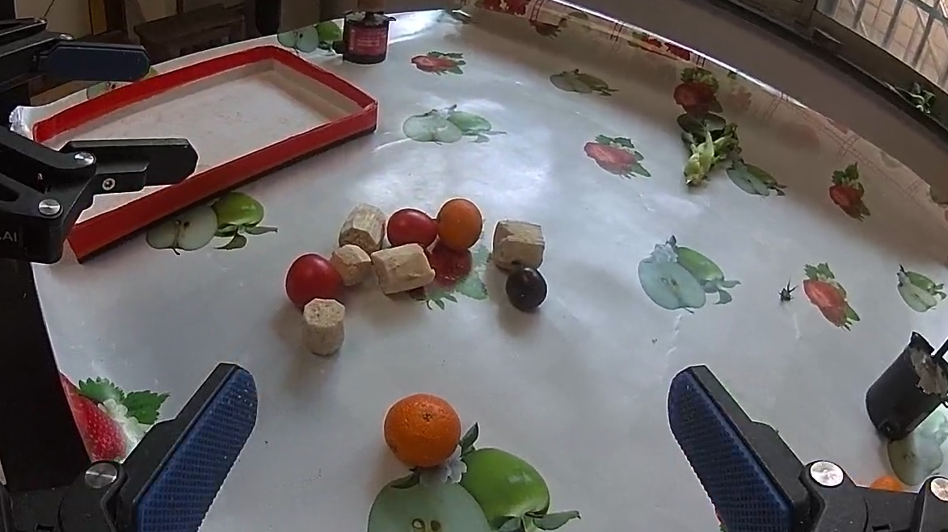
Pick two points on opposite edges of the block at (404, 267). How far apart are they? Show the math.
True size ≈ 3.4 cm
Edge pixels: (375, 274), (428, 262)
Size in pixels = √((428 - 375)² + (274 - 262)²) = 54 px
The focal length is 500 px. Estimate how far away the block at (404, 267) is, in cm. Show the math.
Distance = focal length × true size / size in pixels = 500 × 3.4 / 54 = 31.5 cm
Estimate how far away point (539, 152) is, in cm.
48.0
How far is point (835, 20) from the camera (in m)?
1.01
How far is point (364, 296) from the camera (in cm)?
30.7
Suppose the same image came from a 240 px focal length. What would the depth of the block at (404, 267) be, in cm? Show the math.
Distance = focal length × true size / size in pixels = 240 × 3.4 / 54 = 15.1 cm
